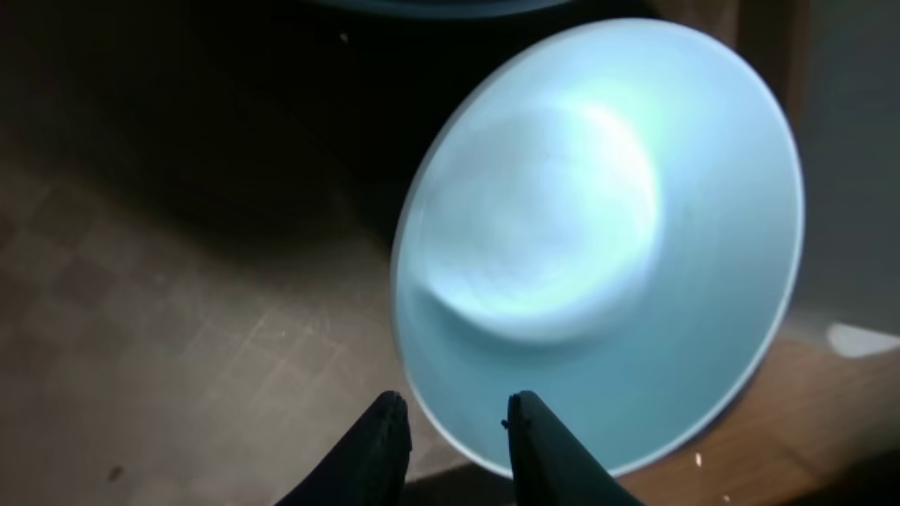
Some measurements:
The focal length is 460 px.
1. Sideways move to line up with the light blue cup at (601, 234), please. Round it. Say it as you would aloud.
two inches right
